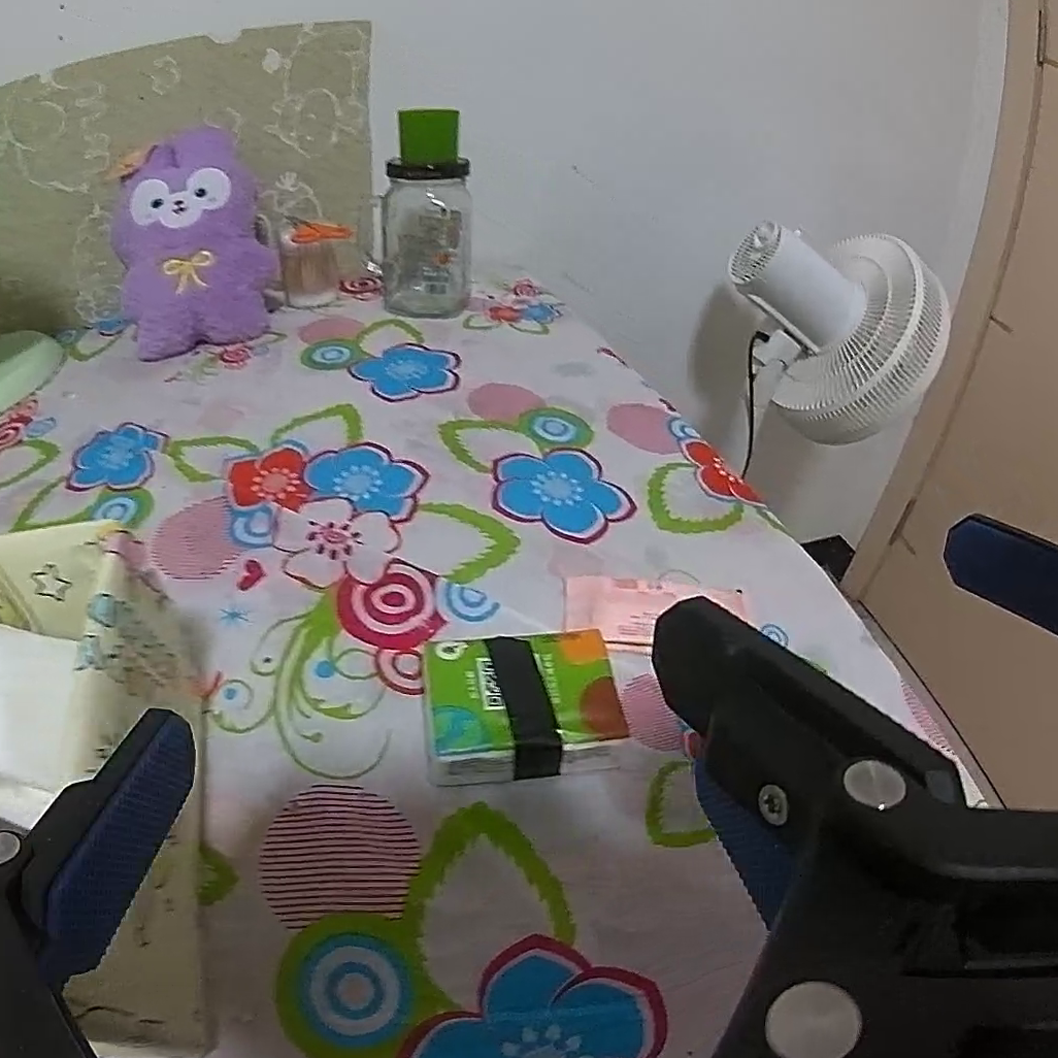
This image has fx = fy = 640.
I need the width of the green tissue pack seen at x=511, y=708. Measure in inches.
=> About 2.8 inches.
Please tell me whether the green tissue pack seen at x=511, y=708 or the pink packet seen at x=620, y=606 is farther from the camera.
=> The pink packet.
